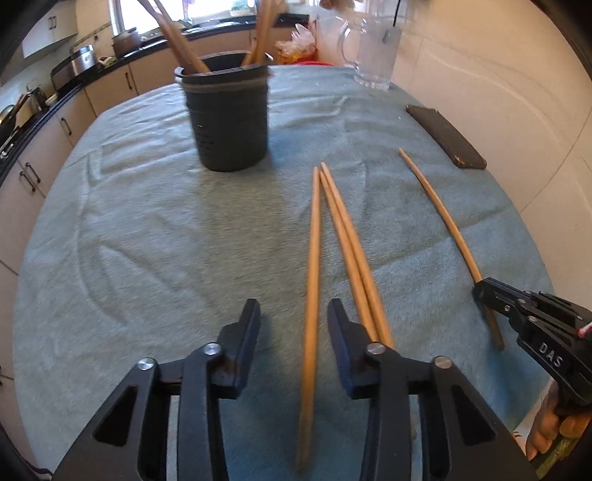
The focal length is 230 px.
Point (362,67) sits 34.3cm from the camera.
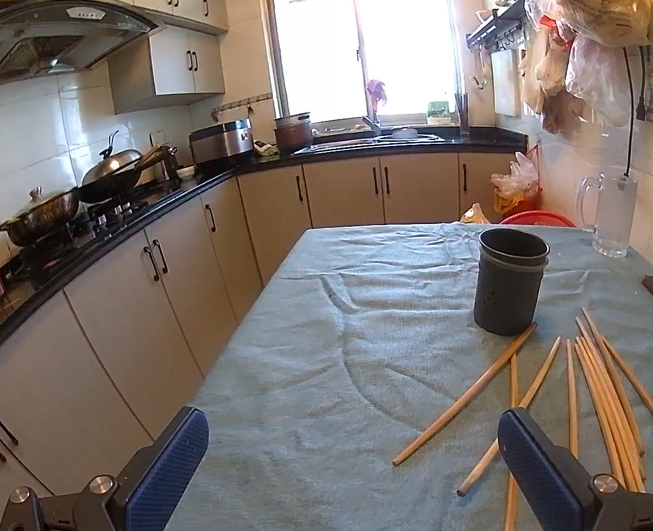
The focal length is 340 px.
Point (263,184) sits 169.1cm from the camera.
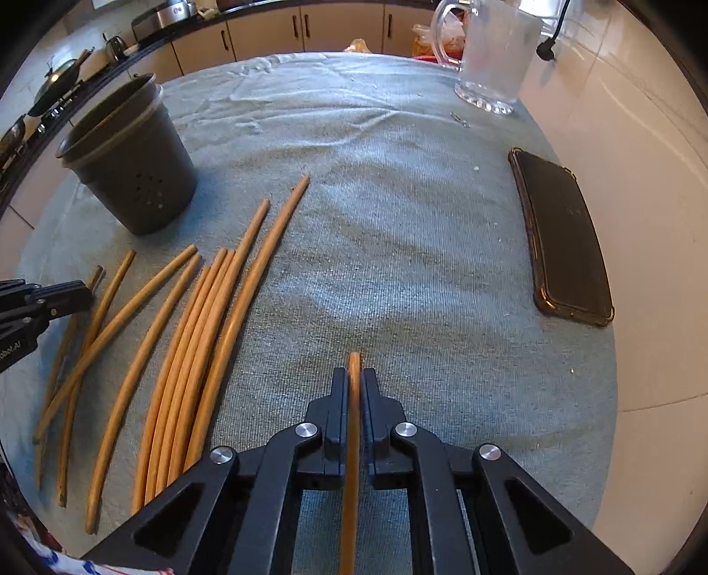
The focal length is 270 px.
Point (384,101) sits 21.6cm from the camera.
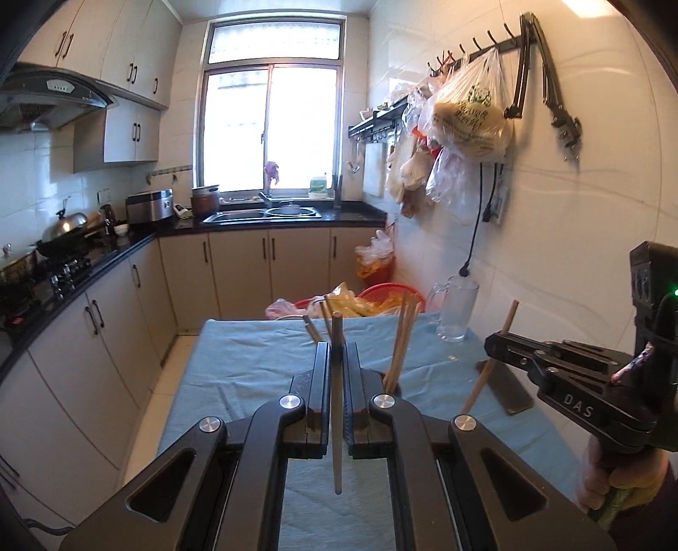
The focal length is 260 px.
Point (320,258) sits 158.4cm from the camera.
